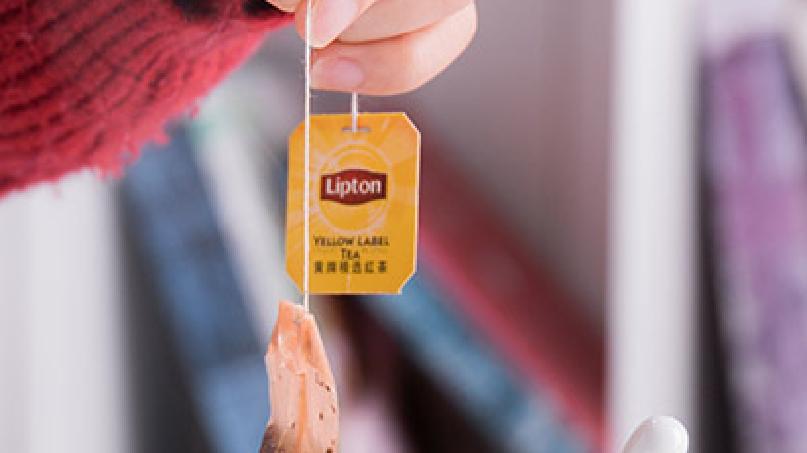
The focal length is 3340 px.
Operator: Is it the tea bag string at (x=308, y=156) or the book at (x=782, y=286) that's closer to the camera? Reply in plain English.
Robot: Of the tea bag string at (x=308, y=156) and the book at (x=782, y=286), the camera is closer to the tea bag string.
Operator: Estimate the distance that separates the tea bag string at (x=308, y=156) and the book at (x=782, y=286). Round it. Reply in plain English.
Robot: The 3D distance between the tea bag string at (x=308, y=156) and the book at (x=782, y=286) comes to 0.78 meters.
